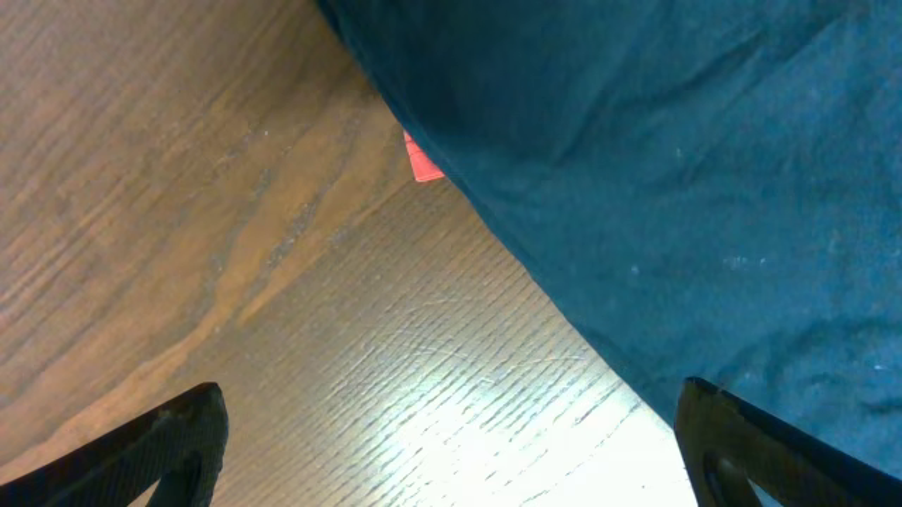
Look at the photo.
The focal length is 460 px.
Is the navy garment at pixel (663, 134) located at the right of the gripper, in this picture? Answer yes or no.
yes
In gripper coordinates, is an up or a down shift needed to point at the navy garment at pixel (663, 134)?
Shift up.
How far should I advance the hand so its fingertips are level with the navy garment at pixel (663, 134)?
Roughly 0.134 m ahead of the tips.
